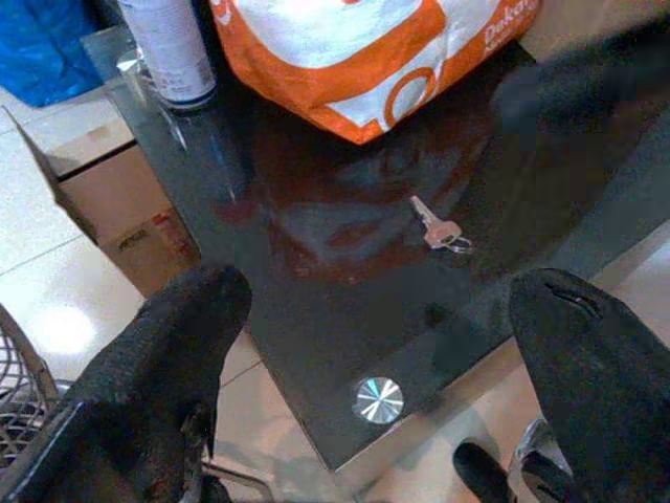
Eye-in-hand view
Prompt: I'm trying to figure out if point 110,166 or point 465,45 is closer to the camera. Which?
Response: Depth-wise, of point 110,166 and point 465,45, the nearer is point 465,45.

Prompt: Distance from point 110,166 to point 188,112? [m]
Response: Going straight from point 188,112 to point 110,166 covers 0.477 metres.

Prompt: Please tell me whether point 460,196 or point 393,374 is farther from the camera.
Response: For point 460,196 versus point 393,374, the deeper object is point 460,196.

Prompt: From the camera, how far is point 449,348? [m]
Response: In this image, the depth of point 449,348 is roughly 0.290 metres.

Prompt: How far is point 188,112 from me, looking through this camera? [m]
Response: Judging by eye, point 188,112 is 0.429 metres from the camera.

Prompt: the depth at point 196,199? [m]
Response: Point 196,199 appears at a camera distance of 0.379 metres.

Prompt: What is the Euclidean distance between point 460,196 and point 196,199? [m]
Response: The actual distance between point 460,196 and point 196,199 is close to 0.235 metres.

